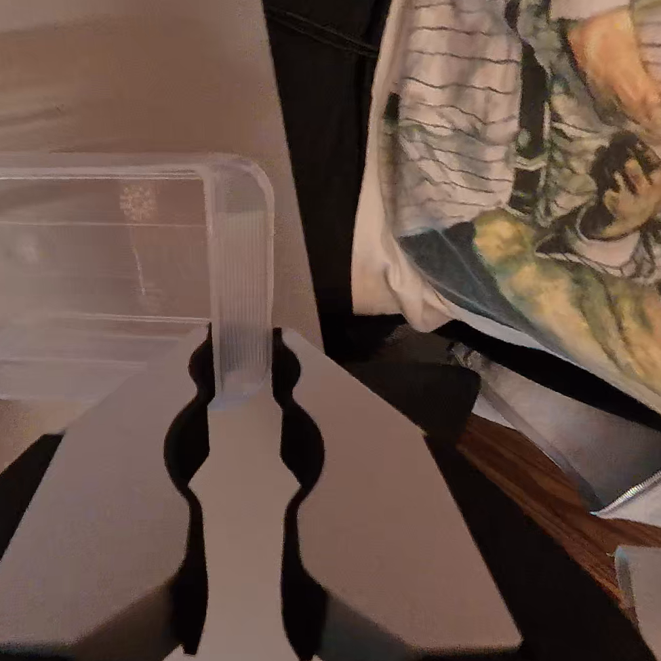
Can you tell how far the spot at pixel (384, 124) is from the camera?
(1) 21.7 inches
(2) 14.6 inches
(2)
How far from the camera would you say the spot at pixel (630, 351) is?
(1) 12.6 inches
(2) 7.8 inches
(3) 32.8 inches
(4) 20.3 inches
(1)
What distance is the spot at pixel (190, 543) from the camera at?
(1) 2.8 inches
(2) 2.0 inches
(1)
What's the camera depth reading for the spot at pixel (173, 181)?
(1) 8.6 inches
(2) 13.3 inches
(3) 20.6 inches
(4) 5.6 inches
(4)
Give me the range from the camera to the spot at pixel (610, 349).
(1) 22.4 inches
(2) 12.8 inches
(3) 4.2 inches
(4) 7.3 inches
(2)
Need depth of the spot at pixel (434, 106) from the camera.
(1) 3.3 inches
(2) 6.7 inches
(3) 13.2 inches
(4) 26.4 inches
(3)
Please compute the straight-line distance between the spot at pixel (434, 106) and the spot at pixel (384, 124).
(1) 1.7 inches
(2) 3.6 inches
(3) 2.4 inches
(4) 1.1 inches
(1)
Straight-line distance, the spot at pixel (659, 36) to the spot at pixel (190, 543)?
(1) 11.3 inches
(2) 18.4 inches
(1)
